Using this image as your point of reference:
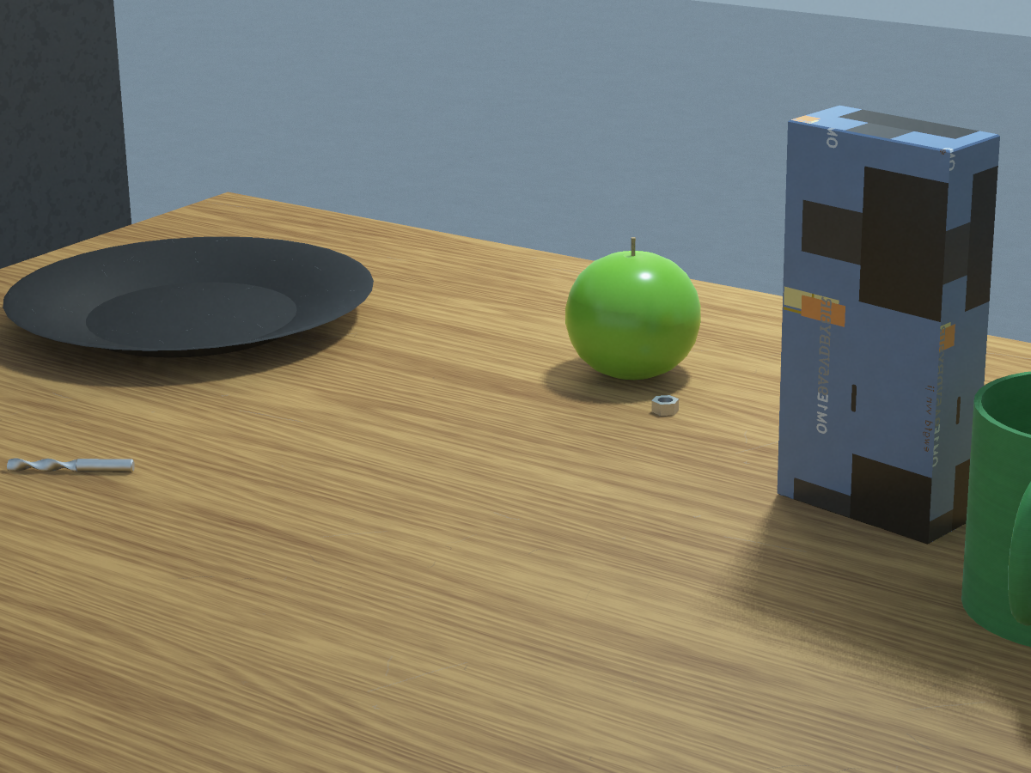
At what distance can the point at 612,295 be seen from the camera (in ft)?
3.83

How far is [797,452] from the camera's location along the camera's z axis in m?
1.04

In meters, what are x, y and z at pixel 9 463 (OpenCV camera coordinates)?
(-0.255, 0.039, 1.094)

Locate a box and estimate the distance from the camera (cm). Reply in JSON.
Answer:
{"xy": [884, 315], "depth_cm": 97.8}

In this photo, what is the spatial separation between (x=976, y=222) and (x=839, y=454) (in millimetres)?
131

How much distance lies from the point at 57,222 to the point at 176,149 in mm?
3064

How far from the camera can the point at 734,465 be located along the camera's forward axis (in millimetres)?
1089

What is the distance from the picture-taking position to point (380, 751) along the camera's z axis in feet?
2.72

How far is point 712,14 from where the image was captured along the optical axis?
5938 millimetres

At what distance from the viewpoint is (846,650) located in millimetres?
901

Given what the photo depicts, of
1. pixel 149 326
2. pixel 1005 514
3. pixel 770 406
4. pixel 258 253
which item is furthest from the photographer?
pixel 258 253

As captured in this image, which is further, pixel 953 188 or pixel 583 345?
pixel 583 345

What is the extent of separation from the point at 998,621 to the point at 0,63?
905 mm

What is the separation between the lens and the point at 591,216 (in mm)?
4101

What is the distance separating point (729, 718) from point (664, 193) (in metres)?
3.43

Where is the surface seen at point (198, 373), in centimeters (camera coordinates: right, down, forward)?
(-17.9, -0.8, 122.7)

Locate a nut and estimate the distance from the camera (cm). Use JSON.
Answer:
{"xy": [665, 405], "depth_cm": 115.1}

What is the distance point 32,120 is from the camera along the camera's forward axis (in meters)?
1.57

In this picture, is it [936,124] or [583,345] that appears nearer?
[936,124]
